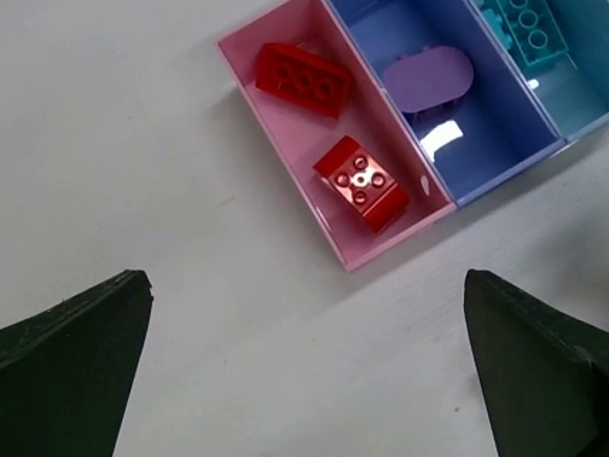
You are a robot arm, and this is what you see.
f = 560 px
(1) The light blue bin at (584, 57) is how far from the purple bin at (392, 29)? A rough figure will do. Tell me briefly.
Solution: About 137 millimeters.
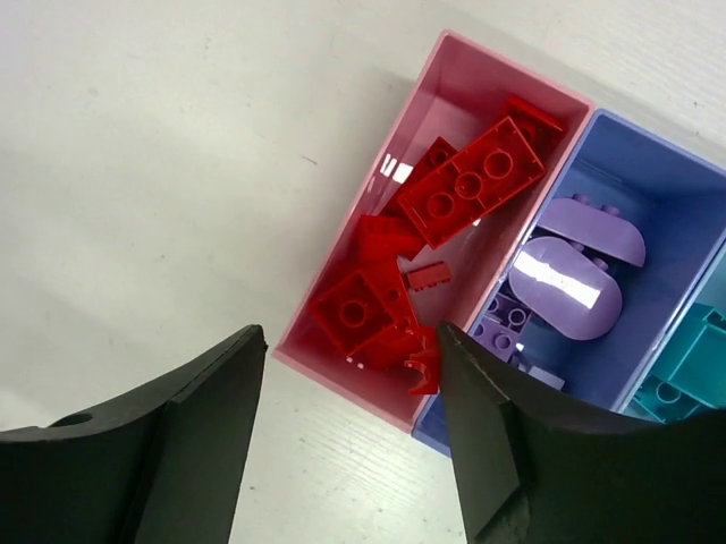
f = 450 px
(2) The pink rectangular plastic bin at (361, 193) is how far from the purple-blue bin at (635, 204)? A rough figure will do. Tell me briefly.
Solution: About 164 millimeters.
